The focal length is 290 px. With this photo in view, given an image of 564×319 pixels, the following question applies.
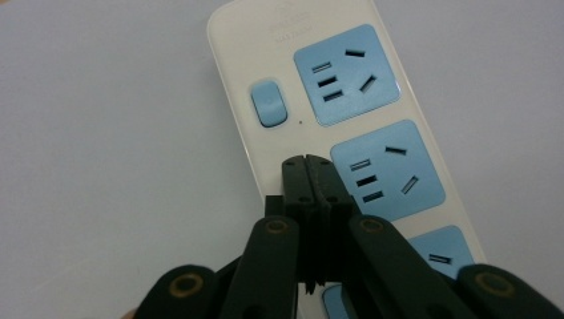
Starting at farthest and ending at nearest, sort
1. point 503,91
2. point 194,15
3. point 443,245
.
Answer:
point 194,15, point 503,91, point 443,245

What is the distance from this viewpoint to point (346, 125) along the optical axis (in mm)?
112

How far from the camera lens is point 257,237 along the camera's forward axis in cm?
6.6

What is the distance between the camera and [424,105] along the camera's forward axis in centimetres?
14.0

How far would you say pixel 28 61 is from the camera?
0.168 m

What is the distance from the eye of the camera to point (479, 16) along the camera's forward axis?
5.57 inches

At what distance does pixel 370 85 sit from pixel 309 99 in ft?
0.080

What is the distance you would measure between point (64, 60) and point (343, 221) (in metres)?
0.184

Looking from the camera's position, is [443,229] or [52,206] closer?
[443,229]

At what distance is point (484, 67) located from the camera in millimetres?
139

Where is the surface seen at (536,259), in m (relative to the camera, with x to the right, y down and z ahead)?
(0.113, 0.044, 0.127)

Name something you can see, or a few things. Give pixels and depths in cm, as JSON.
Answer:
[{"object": "blue switch", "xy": [268, 103], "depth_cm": 11.6}]

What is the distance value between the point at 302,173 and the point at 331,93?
4.3 cm

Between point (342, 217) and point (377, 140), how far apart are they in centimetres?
4.7

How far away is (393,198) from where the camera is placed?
107 millimetres

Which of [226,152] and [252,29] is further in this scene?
[226,152]

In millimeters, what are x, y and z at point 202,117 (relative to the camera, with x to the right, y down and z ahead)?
(-42, -22, 152)

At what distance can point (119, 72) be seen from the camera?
0.527 feet
